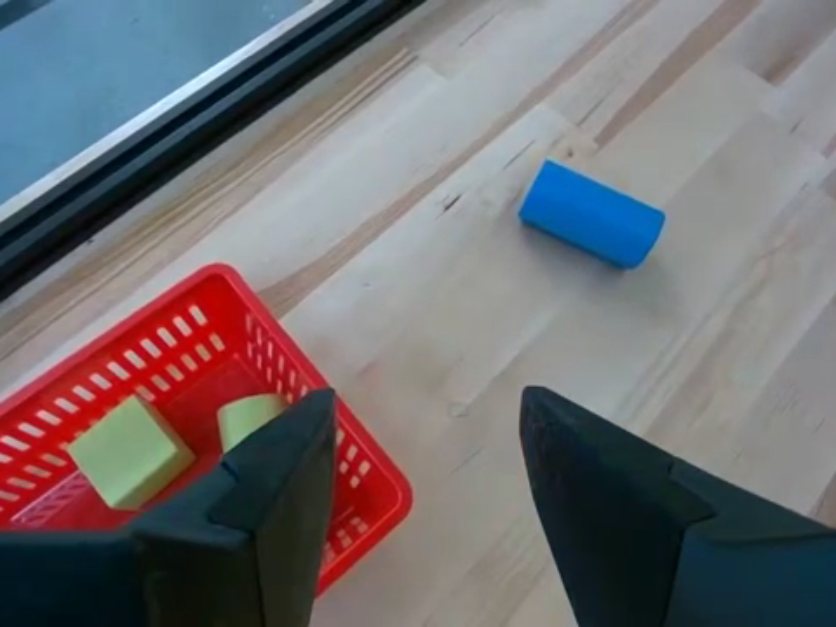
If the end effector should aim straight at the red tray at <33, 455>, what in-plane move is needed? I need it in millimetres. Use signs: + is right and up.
[-143, -66]
